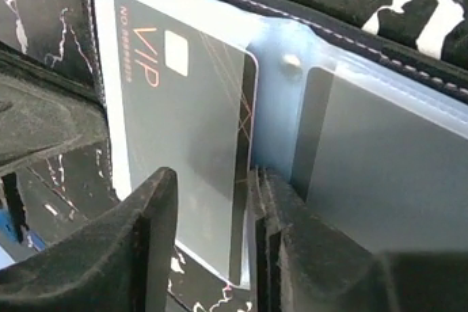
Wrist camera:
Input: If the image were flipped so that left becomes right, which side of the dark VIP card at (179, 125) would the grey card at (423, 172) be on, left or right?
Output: Left
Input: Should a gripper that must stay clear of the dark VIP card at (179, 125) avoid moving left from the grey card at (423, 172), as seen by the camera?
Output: Yes
